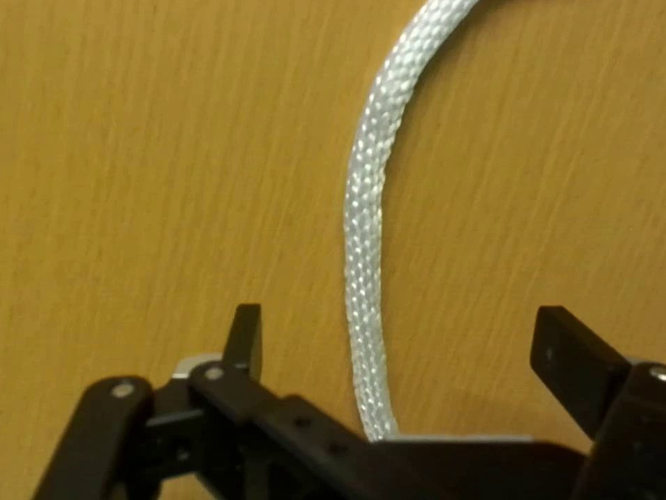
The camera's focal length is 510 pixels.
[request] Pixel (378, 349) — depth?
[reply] 0.195 m.
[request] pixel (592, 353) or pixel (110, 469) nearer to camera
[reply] Pixel (110, 469).
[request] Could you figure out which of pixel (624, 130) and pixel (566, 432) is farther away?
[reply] Pixel (566, 432).
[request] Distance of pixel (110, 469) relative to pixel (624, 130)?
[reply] 0.197 m.
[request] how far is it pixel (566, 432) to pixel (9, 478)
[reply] 0.231 m.
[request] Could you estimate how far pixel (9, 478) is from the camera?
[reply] 0.197 m.
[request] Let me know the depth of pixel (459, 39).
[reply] 0.177 m.
